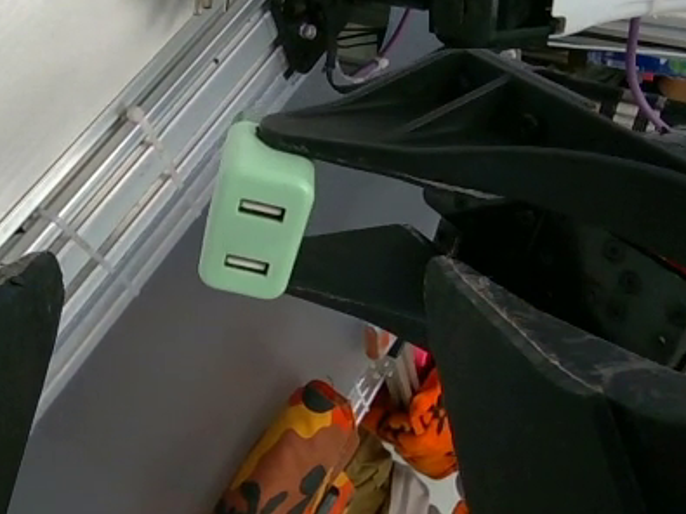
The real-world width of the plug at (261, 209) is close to 26 mm.
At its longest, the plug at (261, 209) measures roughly 42 mm.
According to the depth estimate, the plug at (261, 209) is 185 mm from the camera.
